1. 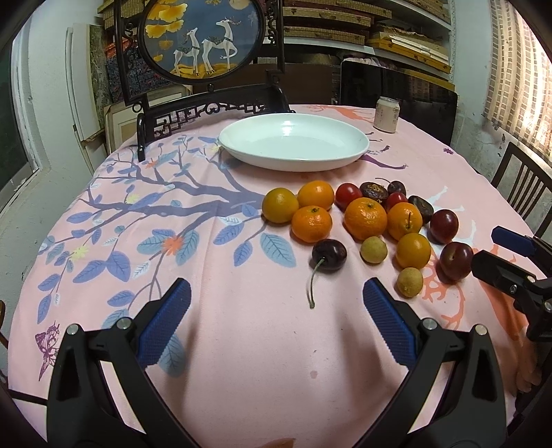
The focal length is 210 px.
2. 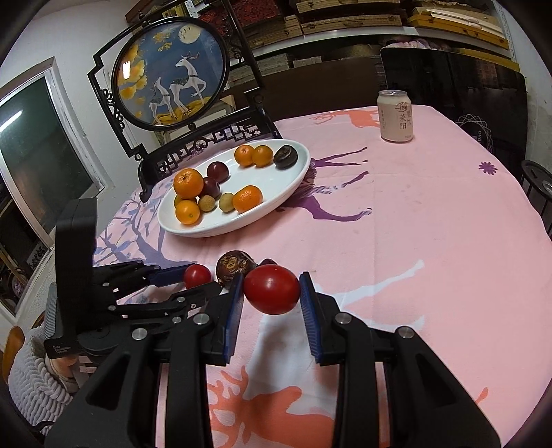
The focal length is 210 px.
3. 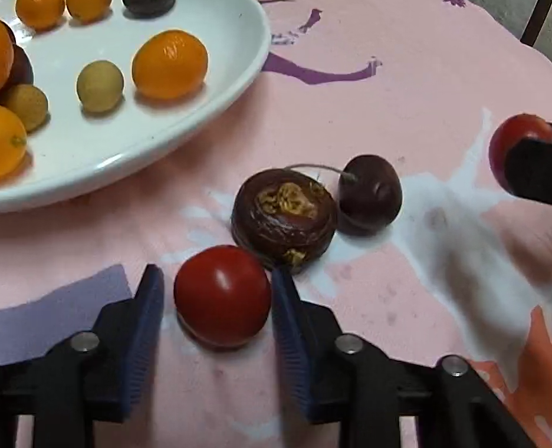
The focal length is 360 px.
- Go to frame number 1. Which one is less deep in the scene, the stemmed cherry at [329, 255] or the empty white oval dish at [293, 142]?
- The stemmed cherry
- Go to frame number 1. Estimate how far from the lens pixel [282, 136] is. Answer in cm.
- Roughly 39.3 cm
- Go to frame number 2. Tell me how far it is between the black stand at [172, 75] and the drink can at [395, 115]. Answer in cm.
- Roughly 48.4 cm
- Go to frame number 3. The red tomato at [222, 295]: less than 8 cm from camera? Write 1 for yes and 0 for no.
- 0
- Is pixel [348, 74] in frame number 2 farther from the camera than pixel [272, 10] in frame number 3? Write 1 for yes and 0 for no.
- 1
